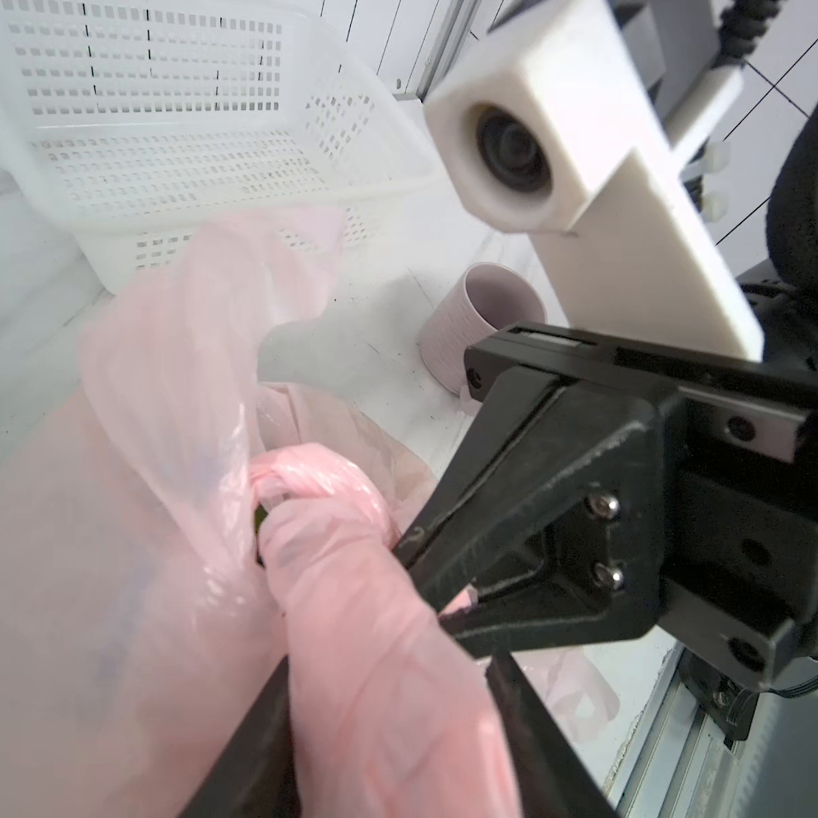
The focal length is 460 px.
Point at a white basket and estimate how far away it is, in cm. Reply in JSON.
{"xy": [157, 114], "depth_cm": 46.9}
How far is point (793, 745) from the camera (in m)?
0.410
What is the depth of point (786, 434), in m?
0.092
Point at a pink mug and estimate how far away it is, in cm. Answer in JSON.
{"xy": [465, 311], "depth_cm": 40.0}
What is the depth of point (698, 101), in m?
0.083
